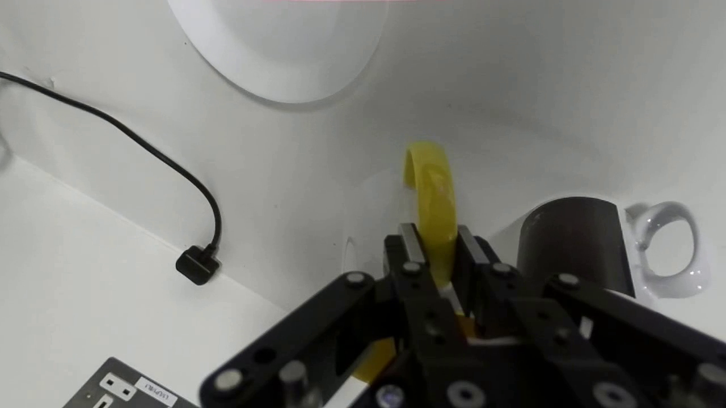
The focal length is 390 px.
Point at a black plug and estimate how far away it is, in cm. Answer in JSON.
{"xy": [197, 265], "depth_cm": 52.5}
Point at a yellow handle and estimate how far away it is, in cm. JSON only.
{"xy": [427, 171], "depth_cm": 16.5}
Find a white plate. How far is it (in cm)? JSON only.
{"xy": [291, 49], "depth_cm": 32.0}
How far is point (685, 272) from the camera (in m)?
0.229
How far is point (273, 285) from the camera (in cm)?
55.5
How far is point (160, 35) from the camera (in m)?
0.362
